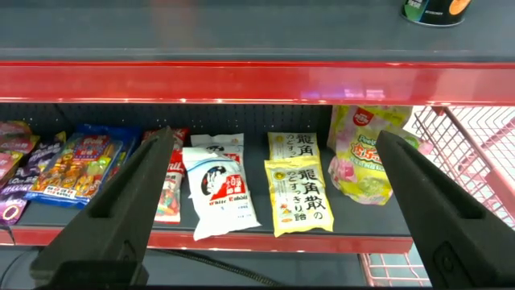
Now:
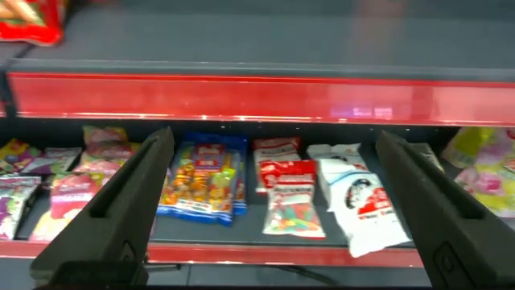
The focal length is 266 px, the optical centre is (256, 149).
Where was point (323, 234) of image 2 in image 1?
[178, 219]
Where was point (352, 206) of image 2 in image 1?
[208, 192]
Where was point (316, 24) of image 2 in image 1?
[56, 16]
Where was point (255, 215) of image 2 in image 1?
hidden
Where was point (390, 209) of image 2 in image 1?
[243, 195]
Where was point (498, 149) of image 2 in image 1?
[346, 136]
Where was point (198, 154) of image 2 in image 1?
[82, 144]
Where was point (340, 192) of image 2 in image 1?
[197, 179]
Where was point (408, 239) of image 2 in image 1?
[258, 225]
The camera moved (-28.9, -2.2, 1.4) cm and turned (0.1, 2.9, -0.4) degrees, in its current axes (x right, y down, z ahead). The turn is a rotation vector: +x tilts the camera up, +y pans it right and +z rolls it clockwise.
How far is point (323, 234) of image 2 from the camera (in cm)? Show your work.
Match in image 1: (178, 219)
Lens distortion: small
Corrected for the turn = (178, 219) rotated by (-0.1, -2.9, 0.4) degrees = (163, 220)
Parallax in x = 163 - 323 = -160 px
Pixels from centre = 163 - 256 = -93 px
Depth = (focal length * move right - pixels from centre * move ahead) / parallax = (266 * (-28.9) - (-93) * 1.4) / (-160) = (-7687.4 - (-130.2)) / (-160) = -7557.2 / (-160) = 47.2 cm
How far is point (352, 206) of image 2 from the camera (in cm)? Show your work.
Match in image 1: (208, 192)
Lens distortion: small
Corrected for the turn = (208, 192) rotated by (-0.1, -2.9, 0.4) degrees = (194, 193)
Parallax in x = 194 - 352 = -158 px
Pixels from centre = 194 - 256 = -62 px
Depth = (focal length * move right - pixels from centre * move ahead) / parallax = (266 * (-28.9) - (-62) * 1.4) / (-158) = (-7687.4 - (-86.8)) / (-158) = -7600.6 / (-158) = 48.1 cm
